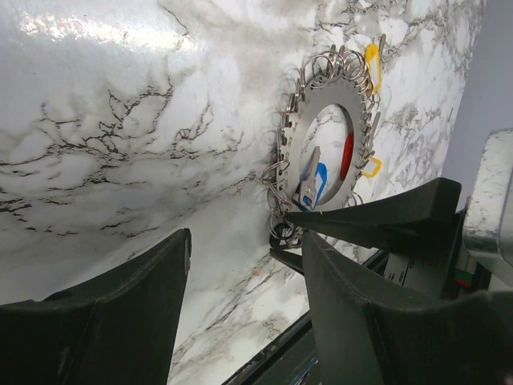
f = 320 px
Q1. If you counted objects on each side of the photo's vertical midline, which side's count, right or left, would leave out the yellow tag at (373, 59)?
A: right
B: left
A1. B: left

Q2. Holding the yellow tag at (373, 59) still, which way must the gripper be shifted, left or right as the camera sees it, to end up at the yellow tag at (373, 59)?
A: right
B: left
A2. A: right

